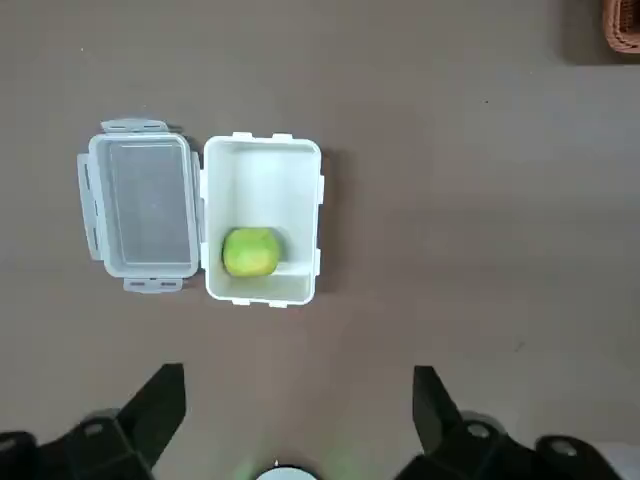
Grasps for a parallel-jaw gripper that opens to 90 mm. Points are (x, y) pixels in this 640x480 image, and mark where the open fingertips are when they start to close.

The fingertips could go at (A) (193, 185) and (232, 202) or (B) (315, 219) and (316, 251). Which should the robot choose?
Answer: A

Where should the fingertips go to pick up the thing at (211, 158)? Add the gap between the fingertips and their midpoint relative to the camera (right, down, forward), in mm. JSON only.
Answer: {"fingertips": [[299, 234], [331, 237]], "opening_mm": 45, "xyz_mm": [-8, -13, 540]}

